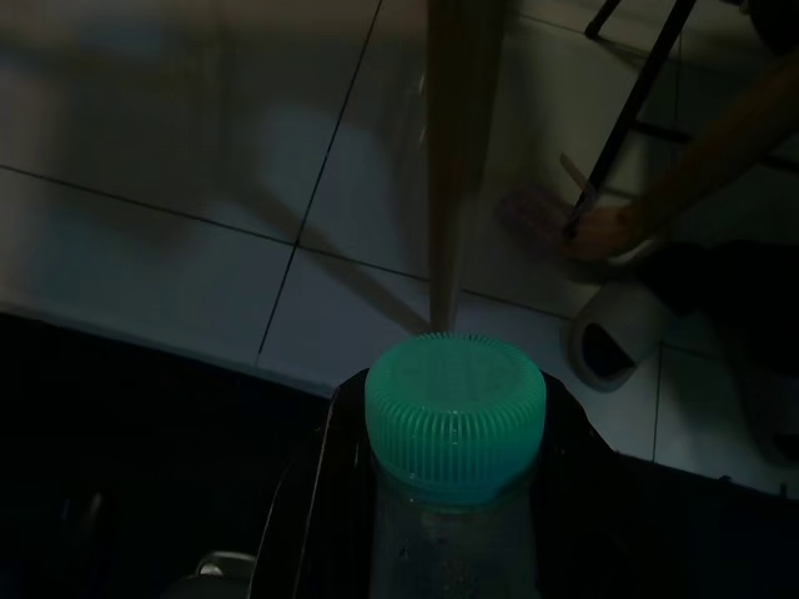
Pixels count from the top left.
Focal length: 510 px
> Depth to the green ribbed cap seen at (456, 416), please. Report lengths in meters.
It's roughly 0.07 m from the lens.
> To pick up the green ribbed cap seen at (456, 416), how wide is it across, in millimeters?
roughly 25 mm
